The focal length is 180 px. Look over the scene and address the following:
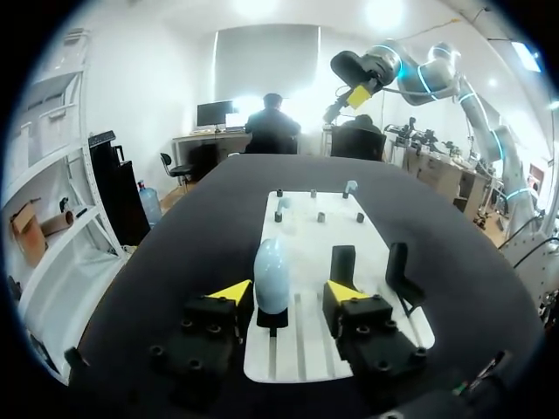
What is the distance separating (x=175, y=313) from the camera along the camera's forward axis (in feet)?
0.405

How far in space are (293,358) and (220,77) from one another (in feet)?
9.858

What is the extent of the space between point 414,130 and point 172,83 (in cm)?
293.2

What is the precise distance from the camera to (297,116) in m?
2.227

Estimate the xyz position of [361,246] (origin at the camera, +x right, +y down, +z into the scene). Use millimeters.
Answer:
(88, 40, 207)

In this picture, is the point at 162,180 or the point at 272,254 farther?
the point at 162,180

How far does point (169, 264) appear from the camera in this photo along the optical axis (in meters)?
0.176

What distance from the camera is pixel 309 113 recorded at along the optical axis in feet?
7.536

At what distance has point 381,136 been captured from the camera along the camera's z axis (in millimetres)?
1207

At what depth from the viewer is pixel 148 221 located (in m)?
1.311

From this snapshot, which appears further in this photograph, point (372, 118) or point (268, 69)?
point (372, 118)

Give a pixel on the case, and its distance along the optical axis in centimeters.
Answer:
(271, 275), 10.5 centimeters

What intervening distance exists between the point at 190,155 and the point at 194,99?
0.891 metres

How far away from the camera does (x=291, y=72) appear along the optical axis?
2.000 m

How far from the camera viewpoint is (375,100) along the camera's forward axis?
2.136 metres

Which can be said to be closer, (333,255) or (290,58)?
(333,255)

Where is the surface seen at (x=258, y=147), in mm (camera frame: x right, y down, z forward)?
(-292, -645, 1711)

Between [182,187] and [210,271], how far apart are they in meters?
2.528
